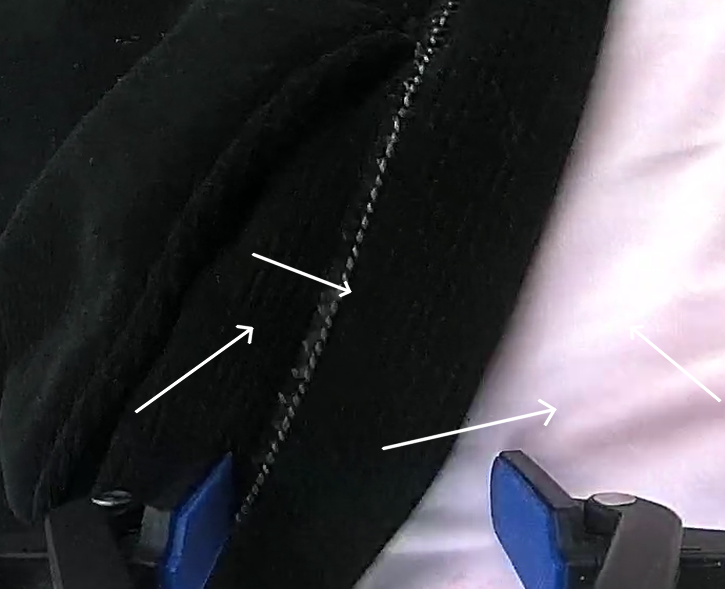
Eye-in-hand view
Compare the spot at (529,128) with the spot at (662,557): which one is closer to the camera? The spot at (662,557).
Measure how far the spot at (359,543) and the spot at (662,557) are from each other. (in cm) Approximately 7.5 cm.
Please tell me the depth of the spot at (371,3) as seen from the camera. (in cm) Approximately 13.5 cm.
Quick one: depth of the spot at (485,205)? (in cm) Approximately 13.4 cm.
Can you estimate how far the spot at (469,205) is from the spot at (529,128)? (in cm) Approximately 1.8 cm.
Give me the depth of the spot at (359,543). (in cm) Approximately 14.7 cm.
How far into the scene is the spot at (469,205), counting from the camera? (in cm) Approximately 13.4 cm.
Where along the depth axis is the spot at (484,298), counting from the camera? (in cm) Approximately 13.4 cm.
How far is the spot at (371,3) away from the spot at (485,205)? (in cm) Approximately 4.3 cm.
